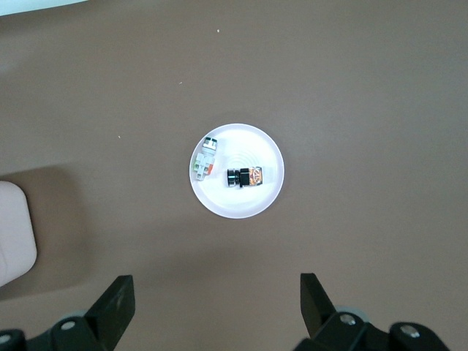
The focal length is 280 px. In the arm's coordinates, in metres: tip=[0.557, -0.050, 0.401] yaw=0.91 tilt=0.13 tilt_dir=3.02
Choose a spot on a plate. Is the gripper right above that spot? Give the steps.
Plate: pixel (235, 206)
Spot straight below the gripper: (242, 206)
Error right in the picture ≈ -0.014 m
Error up in the picture ≈ 0.000 m
Picture right, in the arm's axes = (cos(yaw), sin(yaw)) = (cos(0.91), sin(0.91)) = (0.614, 0.790)
Picture up, in the arm's axes = (-sin(yaw), cos(yaw)) = (-0.790, 0.614)
Move = error right × picture right + error up × picture up = -0.014 × (0.614, 0.790) + 0.000 × (-0.790, 0.614) = (-0.009, -0.011) m
New position = tip + move = (0.557, -0.050) + (-0.009, -0.011) = (0.548, -0.061) m
Length of the move = √((-0.009)² + (-0.011)²) = 0.014 m
Lined up (within 0.02 m)? 0.014 < 0.02, so yes
